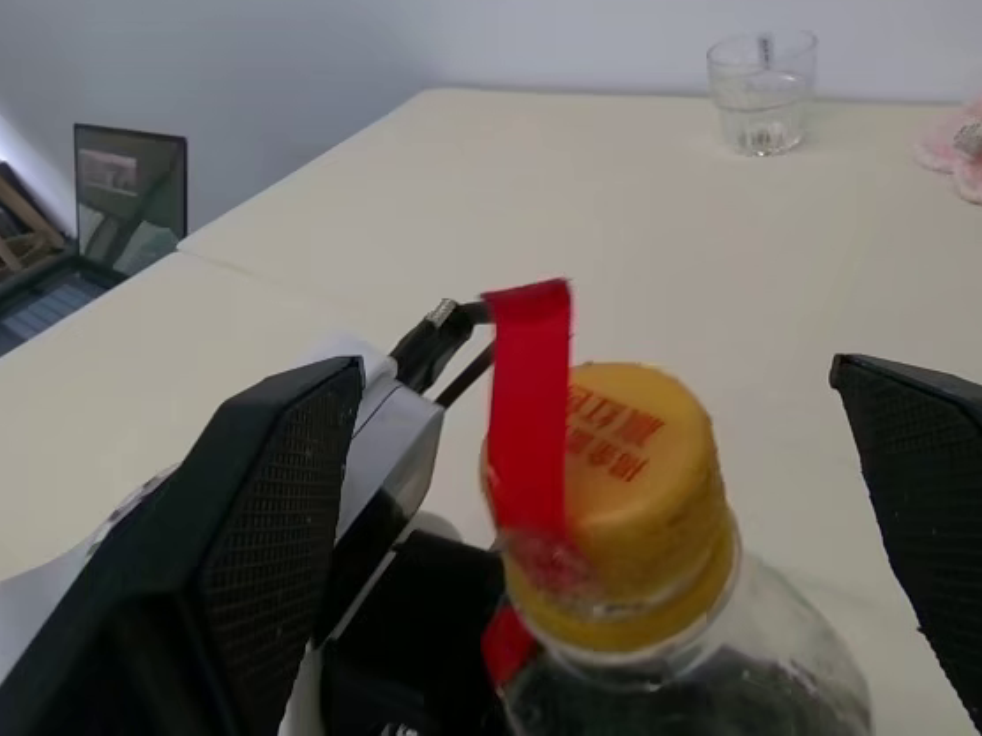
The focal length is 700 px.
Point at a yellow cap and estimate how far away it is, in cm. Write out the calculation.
Pixel: (645, 493)
Opposite edges: (586, 646), (683, 386)
Apparent size = sqrt((683 - 586)^2 + (646 - 386)^2) = 278 px
Physical size: about 3.5 cm
Distance from the camera = focal length * physical size / apparent size = 700 * 3.5 / 278 = 8.8 cm
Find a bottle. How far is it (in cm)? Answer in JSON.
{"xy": [640, 625], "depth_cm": 8.4}
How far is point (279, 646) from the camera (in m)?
0.070
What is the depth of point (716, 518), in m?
0.088
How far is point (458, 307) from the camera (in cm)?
16.4
